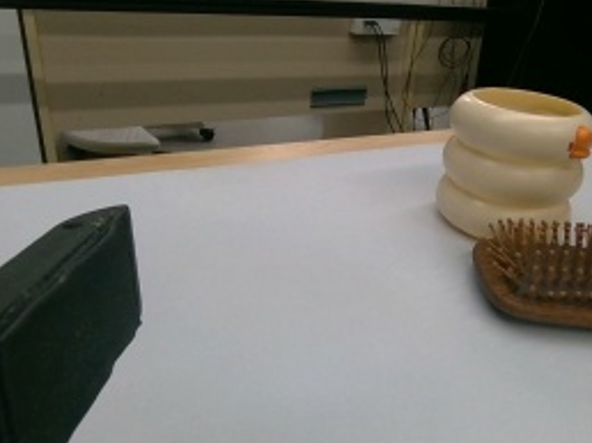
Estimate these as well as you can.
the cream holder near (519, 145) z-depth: 33cm
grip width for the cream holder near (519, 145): 10cm
